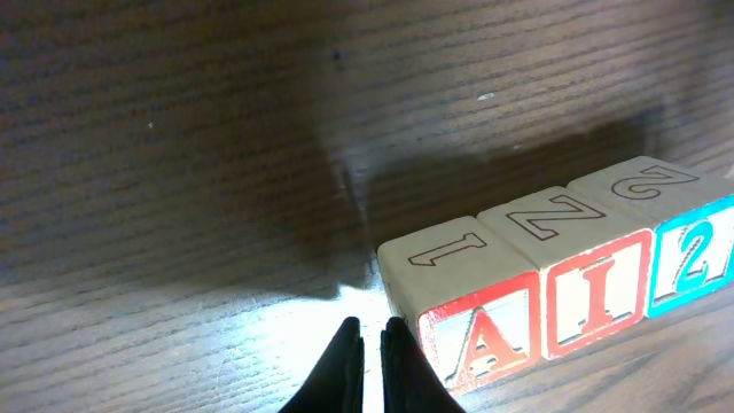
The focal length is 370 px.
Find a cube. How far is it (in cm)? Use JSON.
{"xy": [462, 282], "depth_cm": 8.2}
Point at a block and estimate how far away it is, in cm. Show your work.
Pixel: (677, 200)
Edge pixels: (634, 158), (714, 289)
Apparent span = √((714 − 634)² + (289 − 158)²) = 153 px
Real span ≈ 4.1 cm
Distance from the camera = focal length × real span ÷ apparent span = 370 × 4.1 ÷ 153 = 9.9 cm
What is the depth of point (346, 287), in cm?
10.4
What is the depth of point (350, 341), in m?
0.082
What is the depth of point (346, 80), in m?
0.083
